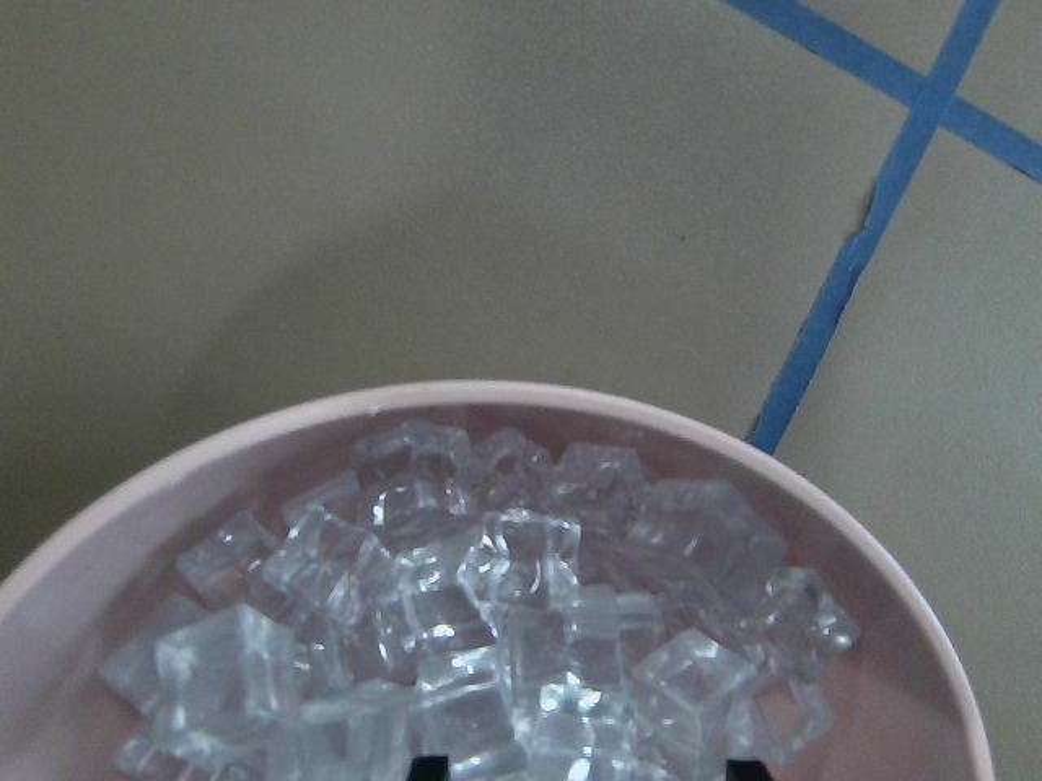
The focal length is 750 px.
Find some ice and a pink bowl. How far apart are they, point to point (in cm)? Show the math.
Ice: at (230, 667), depth ≈ 15.0 cm
Pink bowl: at (909, 724), depth ≈ 15.3 cm
Gap in the image plane ≈ 13.8 cm
Depth gap = 15.3 - 15.0 = 0.3 cm
Distance = √(gap in the image plane² + depth gap²) = √(13.8² + 0.3²) = 13.8 cm
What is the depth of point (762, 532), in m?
0.157
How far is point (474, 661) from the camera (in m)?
0.162
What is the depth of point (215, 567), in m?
0.170
